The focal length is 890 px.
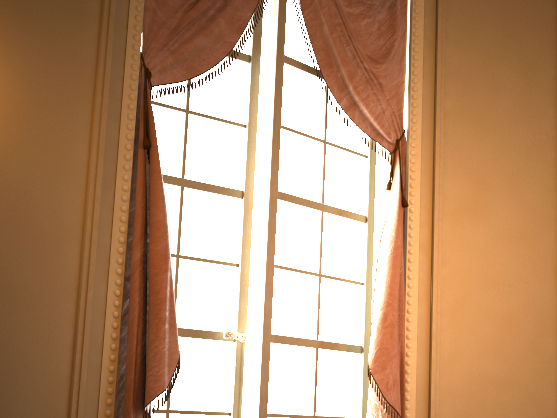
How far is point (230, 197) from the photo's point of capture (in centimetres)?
388

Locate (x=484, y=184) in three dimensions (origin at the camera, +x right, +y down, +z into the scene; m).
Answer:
(0.98, -0.12, 4.17)

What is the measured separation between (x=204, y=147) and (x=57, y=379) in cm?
125

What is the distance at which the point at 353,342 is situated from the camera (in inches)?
159

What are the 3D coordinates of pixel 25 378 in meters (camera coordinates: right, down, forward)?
(-0.82, 0.55, 2.95)

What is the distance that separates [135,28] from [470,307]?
6.17ft

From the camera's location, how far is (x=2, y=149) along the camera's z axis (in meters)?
3.02

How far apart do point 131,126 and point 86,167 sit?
254mm

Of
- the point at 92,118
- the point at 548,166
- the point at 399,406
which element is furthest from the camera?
the point at 548,166

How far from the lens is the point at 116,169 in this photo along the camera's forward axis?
3.34 metres

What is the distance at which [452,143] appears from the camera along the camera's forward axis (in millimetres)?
4182

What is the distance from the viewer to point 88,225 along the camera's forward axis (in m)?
3.20

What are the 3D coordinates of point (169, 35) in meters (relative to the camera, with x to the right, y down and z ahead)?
(-0.41, -0.66, 3.57)

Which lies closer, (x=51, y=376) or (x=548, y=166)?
(x=51, y=376)

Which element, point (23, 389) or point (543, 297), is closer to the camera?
point (23, 389)

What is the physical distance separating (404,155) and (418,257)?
485mm

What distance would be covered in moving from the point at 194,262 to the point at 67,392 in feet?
2.85

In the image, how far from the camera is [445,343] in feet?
12.9

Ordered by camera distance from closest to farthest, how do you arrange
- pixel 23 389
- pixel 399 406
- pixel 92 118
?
1. pixel 23 389
2. pixel 92 118
3. pixel 399 406

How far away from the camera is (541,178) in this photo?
4239 millimetres

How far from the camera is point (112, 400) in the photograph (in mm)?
3161

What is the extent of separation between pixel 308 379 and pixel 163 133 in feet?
3.96

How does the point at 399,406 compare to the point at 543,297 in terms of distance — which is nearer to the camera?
the point at 399,406
